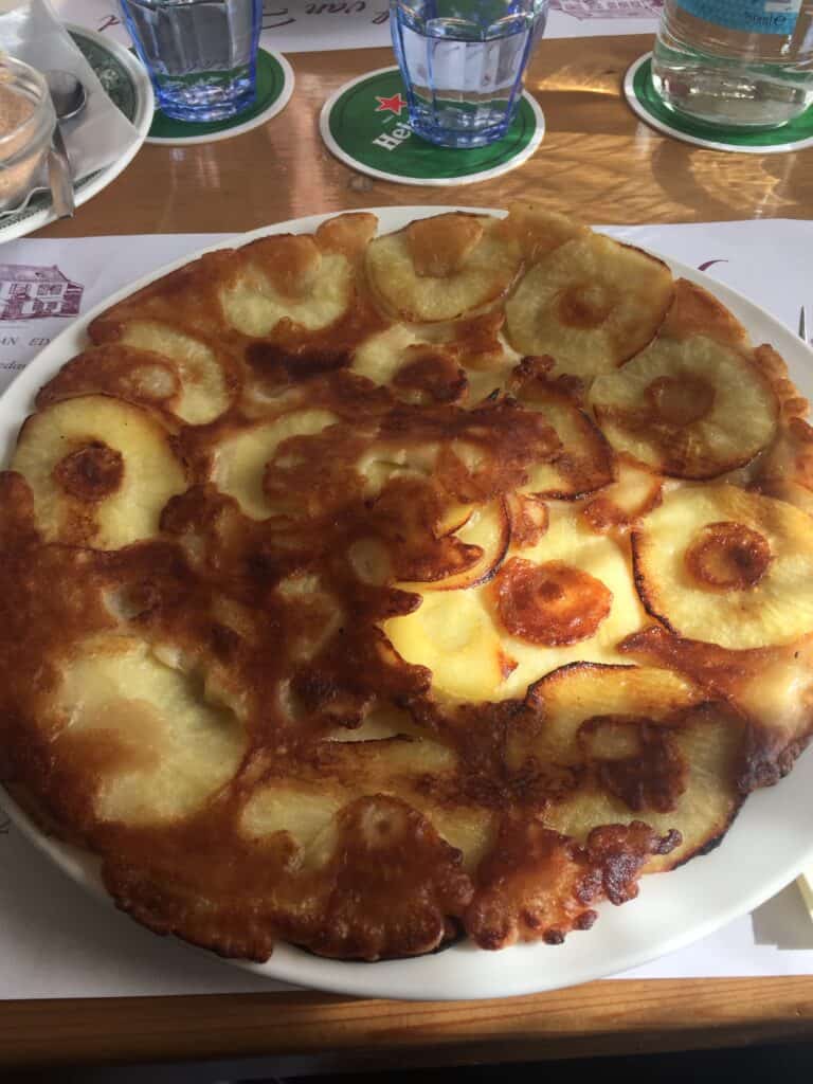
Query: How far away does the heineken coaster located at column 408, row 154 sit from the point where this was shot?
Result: about 27.6 inches
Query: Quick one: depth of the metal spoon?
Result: about 25.8 inches
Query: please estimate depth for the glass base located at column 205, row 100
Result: about 28.3 inches
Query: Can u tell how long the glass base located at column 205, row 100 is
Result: about 2.0 inches
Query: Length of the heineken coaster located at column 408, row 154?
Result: about 4.3 inches
